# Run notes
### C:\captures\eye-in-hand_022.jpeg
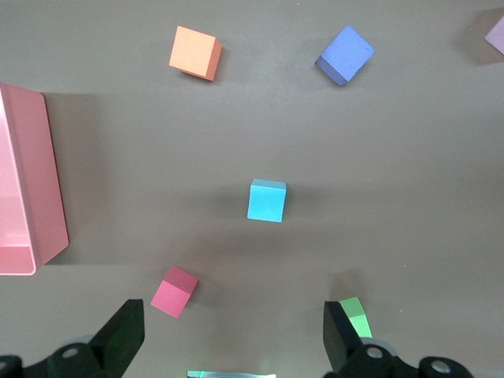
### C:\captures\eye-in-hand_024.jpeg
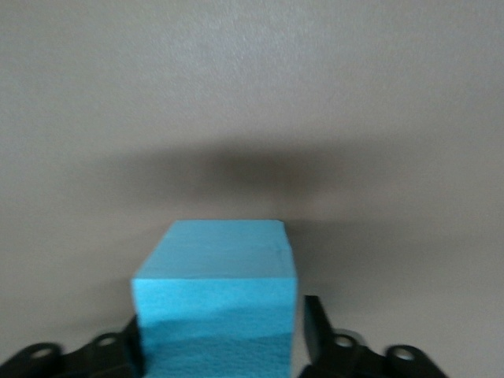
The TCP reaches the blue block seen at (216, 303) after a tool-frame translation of 0.4 cm left, 2.5 cm up and 4.8 cm back.
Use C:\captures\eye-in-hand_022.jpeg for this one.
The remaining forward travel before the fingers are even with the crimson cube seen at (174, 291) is 38.1 cm.
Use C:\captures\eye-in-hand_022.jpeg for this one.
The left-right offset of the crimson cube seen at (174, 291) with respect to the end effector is 13.7 cm left.
